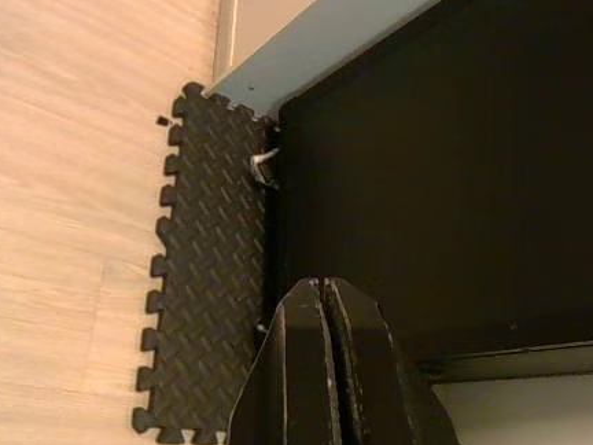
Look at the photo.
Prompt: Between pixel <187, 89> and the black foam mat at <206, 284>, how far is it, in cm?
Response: about 33.5 cm

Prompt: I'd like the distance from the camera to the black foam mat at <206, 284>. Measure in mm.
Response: about 849 mm

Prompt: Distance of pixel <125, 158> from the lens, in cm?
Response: about 83.9 cm

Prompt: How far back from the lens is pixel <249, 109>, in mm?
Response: about 1011 mm

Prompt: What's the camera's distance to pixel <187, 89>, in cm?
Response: about 93.5 cm

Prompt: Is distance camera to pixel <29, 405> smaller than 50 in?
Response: yes

